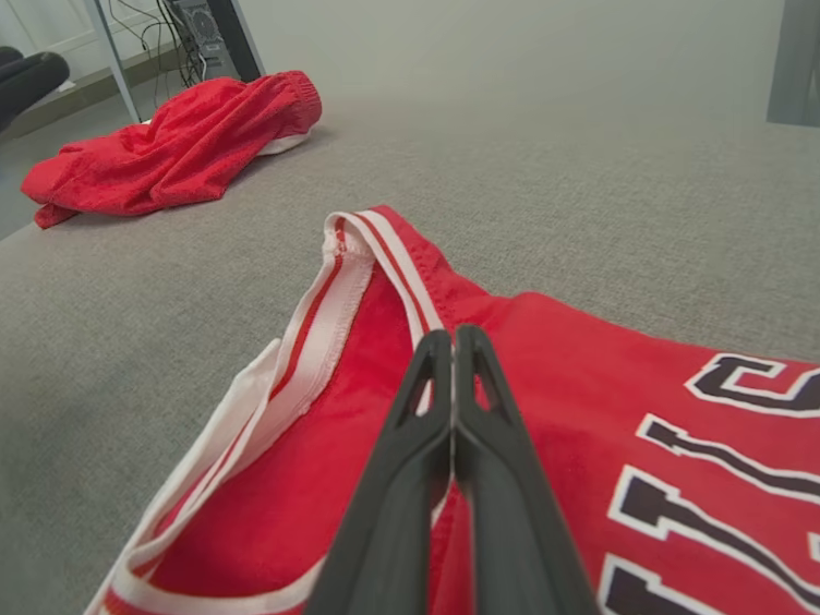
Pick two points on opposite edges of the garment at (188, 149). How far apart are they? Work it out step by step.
Real size ≈ 24.9 cm
Edges: (36, 221), (315, 91)
Size in the image = √((315 − 36)² + (221 − 91)²) = 308 px
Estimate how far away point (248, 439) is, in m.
0.162
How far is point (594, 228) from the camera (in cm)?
25.5
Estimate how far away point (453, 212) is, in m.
0.294
